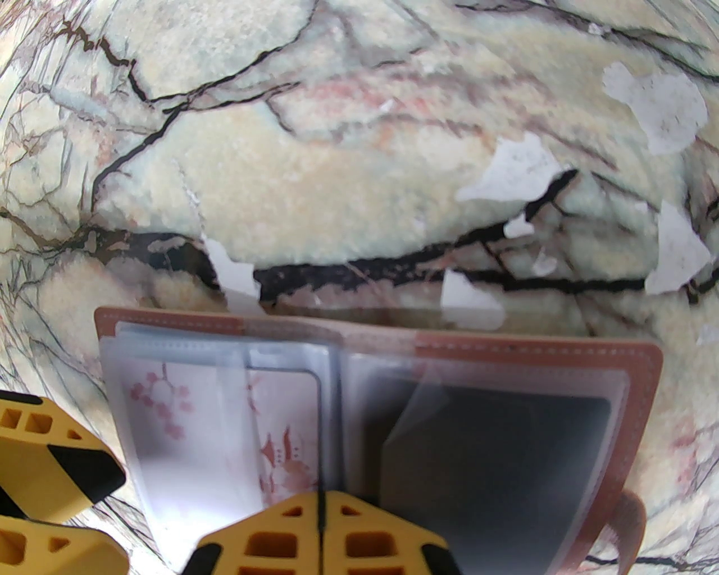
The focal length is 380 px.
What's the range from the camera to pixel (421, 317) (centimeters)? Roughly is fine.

9 centimeters

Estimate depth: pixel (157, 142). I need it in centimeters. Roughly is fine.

11 centimeters

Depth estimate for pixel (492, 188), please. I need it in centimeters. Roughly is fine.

8 centimeters

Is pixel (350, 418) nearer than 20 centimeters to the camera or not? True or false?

True

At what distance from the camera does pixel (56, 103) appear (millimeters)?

135 millimeters

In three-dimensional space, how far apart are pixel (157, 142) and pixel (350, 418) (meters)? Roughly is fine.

0.10 meters

